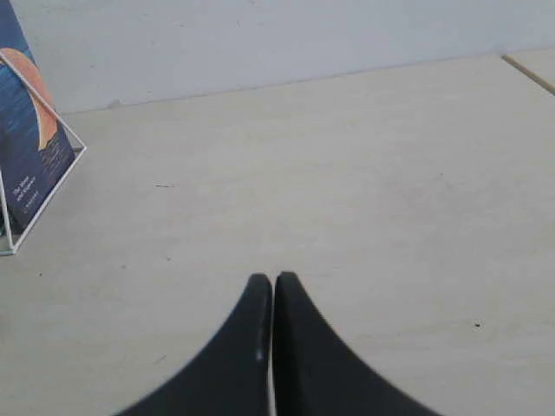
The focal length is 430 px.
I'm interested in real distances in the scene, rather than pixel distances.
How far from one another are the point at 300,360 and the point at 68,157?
0.519 metres

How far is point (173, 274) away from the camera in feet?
1.189

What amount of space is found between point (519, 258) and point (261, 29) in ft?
1.454

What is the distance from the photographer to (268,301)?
0.099 meters

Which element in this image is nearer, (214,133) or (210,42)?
(214,133)

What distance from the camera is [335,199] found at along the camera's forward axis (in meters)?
0.413

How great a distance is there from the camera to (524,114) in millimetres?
496

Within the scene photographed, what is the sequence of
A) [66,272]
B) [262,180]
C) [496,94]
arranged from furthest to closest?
1. [496,94]
2. [262,180]
3. [66,272]

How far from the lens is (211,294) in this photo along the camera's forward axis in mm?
339

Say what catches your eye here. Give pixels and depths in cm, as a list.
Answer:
- orange moon (46, 124): 48.0 cm

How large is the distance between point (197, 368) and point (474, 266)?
0.308 meters

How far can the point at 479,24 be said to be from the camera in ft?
2.036

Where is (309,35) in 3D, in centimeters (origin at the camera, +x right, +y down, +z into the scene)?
(4.7, -22.0, 61.5)

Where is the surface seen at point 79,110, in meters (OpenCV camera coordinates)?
(-0.302, -0.122, 0.662)

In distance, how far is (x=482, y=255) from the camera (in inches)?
13.27

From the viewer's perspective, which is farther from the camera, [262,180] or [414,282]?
[262,180]

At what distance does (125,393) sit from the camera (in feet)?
0.926

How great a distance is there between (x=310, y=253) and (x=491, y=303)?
5.40 inches
